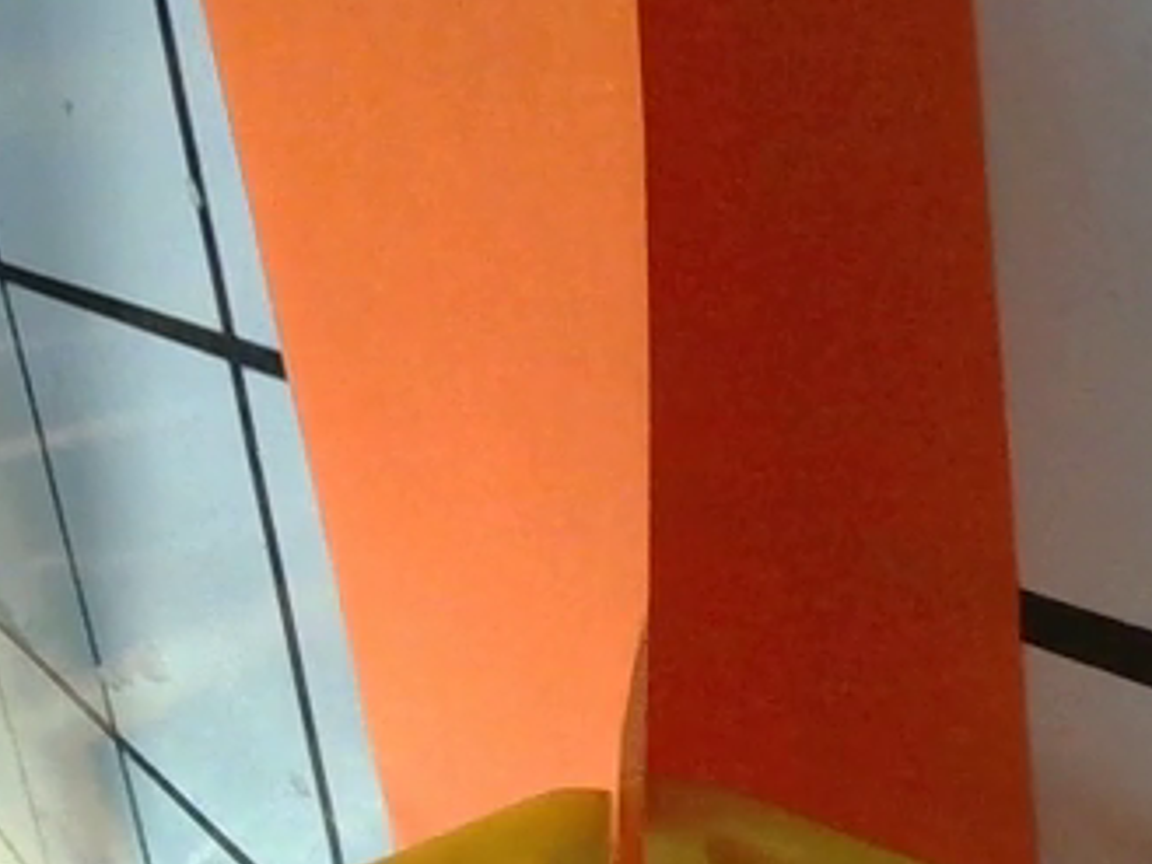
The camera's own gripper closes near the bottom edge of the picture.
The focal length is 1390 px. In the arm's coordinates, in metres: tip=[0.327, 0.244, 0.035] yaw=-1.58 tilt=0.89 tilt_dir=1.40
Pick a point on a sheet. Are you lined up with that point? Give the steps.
Sheet: at (491, 194)
Going straight down, the gripper lands at: (840, 731)
Error right in the picture ≈ -0.039 m
Error up in the picture ≈ 0.037 m
Picture right, in the arm's axes = (cos(yaw), sin(yaw)) = (cos(-1.58), sin(-1.58)) = (-0.009, -1.000)
Picture up, in the arm's axes = (-sin(yaw), cos(yaw)) = (1.000, -0.009)
Move = error right × picture right + error up × picture up = -0.039 × (-0.009, -1.000) + 0.037 × (1.000, -0.009) = (0.037, 0.039) m
Target = tip + move = (0.327, 0.244) + (0.037, 0.039) = (0.364, 0.283) m
Distance to move = √(0.037² + 0.039²) = 0.054 m
Lined up (within 0.02 m)? 0.054 ≥ 0.02, so no
